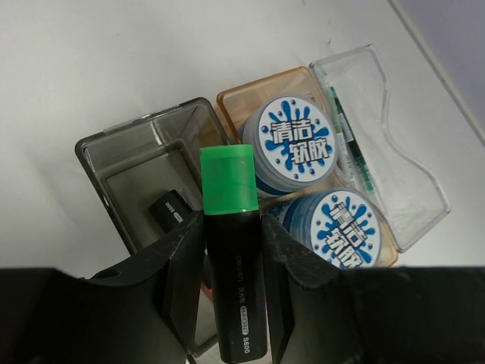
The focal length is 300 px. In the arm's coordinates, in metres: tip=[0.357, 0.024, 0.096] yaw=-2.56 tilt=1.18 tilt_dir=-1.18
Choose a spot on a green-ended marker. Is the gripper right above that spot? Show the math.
Green-ended marker: pixel (229, 192)
Going straight down, the gripper lands at: (232, 218)
Gap right in the image ≈ -0.008 m
Gap up in the image ≈ 0.010 m
Image right, in the arm's axes = (cos(yaw), sin(yaw)) = (cos(-2.56), sin(-2.56)) = (-0.836, -0.549)
Image up, in the arm's axes = (-sin(yaw), cos(yaw)) = (0.549, -0.836)
Move = gap right × image right + gap up × image up = -0.008 × (-0.836, -0.549) + 0.010 × (0.549, -0.836) = (0.012, -0.004) m
New position = tip + move = (0.357, 0.024) + (0.012, -0.004) = (0.369, 0.020) m
Distance to move = √(0.012² + (-0.004)²) = 0.013 m
Lined up (within 0.02 m)? 0.013 < 0.02, so yes
